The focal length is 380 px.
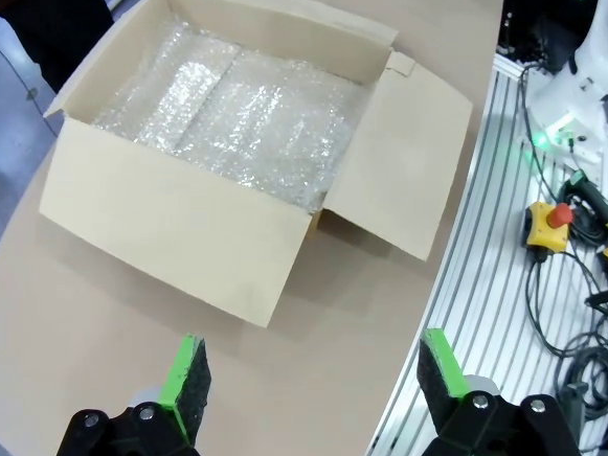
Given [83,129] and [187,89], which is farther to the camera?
[187,89]

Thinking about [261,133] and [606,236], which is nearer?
[261,133]

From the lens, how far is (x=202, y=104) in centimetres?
50.7

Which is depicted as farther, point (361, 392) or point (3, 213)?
point (3, 213)

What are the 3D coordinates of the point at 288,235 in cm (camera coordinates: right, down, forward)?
(-1.5, 0.8, 37.3)

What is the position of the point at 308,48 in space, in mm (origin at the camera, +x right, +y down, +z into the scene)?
(6, -260, 508)

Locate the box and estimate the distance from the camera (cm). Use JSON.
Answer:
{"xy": [171, 232], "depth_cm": 38.4}

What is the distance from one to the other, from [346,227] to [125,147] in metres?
0.282

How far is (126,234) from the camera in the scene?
39.0 centimetres

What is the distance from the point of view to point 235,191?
376 millimetres

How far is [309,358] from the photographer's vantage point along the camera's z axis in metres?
0.421

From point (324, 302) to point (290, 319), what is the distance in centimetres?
4.5

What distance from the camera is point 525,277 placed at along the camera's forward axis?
2.020 ft

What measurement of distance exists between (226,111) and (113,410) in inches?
16.63

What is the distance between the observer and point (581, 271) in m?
0.625

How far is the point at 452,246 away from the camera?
2.062ft

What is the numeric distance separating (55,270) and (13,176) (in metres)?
1.414

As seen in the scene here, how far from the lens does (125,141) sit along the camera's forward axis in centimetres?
38.9
